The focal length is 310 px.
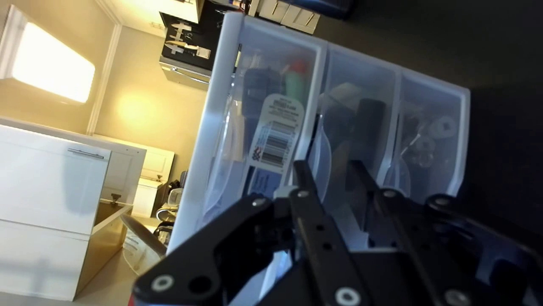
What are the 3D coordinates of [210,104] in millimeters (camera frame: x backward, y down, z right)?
(-172, -27, -35)

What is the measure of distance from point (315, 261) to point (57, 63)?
10.982ft

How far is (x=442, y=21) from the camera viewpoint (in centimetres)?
25.8

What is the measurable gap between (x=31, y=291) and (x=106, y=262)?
0.580 meters

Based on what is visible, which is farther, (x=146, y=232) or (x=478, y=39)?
(x=146, y=232)

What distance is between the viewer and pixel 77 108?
328.9 centimetres

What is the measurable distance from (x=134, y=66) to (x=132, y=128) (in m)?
0.737

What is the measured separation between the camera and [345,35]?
515 mm

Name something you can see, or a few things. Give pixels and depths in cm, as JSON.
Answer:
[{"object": "top drawer", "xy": [265, 86], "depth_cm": 17.6}]

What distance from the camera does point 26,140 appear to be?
55.92 inches

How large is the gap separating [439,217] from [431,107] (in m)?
0.098

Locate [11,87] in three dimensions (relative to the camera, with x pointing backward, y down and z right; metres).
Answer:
(-2.301, -0.489, -1.933)

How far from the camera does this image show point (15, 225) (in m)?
1.426

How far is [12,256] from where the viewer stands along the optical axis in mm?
1427

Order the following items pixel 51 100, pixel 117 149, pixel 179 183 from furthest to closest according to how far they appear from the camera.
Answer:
pixel 179 183 > pixel 51 100 > pixel 117 149

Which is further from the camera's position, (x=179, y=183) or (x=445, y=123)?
(x=179, y=183)

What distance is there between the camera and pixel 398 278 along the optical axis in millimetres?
85

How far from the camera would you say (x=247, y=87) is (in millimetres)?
176
